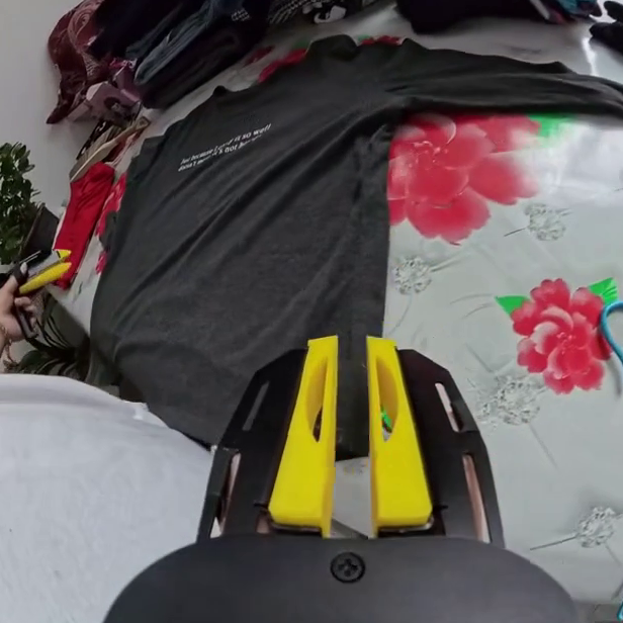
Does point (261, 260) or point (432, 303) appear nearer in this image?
point (432, 303)

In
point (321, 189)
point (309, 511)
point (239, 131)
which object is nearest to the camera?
point (309, 511)

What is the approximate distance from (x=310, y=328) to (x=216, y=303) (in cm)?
11.9

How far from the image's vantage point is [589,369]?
0.13 meters

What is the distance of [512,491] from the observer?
0.13 m

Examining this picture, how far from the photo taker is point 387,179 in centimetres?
23.8

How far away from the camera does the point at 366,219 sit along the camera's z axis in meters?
0.23

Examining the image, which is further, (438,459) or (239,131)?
(239,131)

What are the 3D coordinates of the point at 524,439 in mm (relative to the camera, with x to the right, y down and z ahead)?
(134, 78, 135)

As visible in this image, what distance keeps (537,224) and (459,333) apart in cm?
10.6

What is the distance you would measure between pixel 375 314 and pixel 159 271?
31.4cm

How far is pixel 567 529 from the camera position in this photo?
0.10 m

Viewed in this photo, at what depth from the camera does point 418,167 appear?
226 mm

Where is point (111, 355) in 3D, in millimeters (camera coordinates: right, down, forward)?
(-323, 61, 395)

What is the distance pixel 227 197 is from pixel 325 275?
7.51 inches

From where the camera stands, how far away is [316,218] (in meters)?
0.26

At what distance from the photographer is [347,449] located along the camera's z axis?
0.600 feet

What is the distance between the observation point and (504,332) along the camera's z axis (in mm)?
161

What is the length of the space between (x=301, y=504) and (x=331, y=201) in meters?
0.24

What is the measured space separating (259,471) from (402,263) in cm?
18.6

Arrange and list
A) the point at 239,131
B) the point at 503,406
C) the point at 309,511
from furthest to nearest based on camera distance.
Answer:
the point at 239,131
the point at 503,406
the point at 309,511

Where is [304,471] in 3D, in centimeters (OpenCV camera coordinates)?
(-0.2, 4.0, 6.4)
